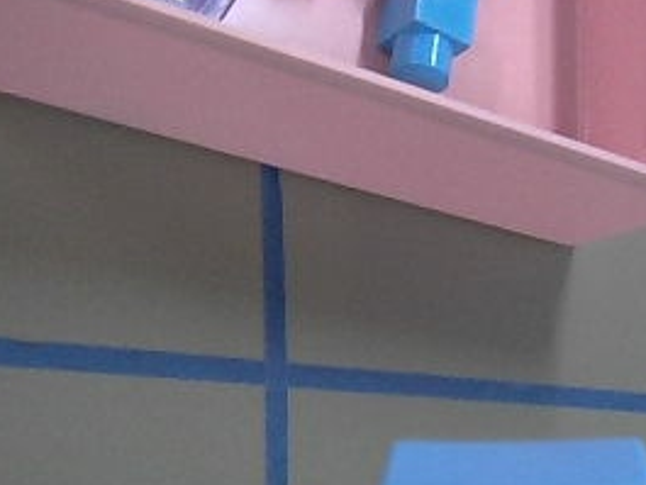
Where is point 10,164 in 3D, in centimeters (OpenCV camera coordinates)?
(-11.0, -2.7, 42.2)

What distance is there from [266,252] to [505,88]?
161mm

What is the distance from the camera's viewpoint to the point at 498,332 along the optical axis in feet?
1.677

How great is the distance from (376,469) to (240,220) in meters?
0.115

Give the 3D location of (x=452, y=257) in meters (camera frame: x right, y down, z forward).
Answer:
(0.058, 0.006, 0.510)

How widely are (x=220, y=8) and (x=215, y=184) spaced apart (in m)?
0.067

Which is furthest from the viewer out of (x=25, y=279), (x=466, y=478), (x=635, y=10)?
(x=635, y=10)

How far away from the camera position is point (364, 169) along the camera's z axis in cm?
46.7

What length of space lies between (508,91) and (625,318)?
12.6cm

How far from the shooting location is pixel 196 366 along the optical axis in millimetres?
434

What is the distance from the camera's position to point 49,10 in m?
0.358

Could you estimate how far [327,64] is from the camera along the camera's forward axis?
1.232 feet

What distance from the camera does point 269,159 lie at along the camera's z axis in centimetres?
46.5

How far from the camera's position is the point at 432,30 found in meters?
0.496

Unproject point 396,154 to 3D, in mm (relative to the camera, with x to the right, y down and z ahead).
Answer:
(29, -34, 445)

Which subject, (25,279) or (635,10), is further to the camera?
(635,10)

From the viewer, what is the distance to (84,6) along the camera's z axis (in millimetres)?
351

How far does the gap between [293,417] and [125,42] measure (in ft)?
0.523

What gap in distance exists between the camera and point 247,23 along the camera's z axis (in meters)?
0.488

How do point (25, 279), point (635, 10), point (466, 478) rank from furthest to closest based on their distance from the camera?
1. point (635, 10)
2. point (25, 279)
3. point (466, 478)

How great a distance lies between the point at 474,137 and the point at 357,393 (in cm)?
11.8
